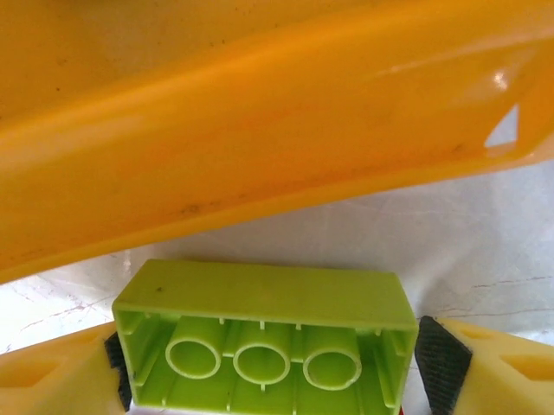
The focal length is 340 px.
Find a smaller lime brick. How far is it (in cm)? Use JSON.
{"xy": [220, 337], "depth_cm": 7.8}
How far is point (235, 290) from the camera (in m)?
0.08
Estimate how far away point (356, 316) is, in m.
0.07
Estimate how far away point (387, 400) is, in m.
0.08
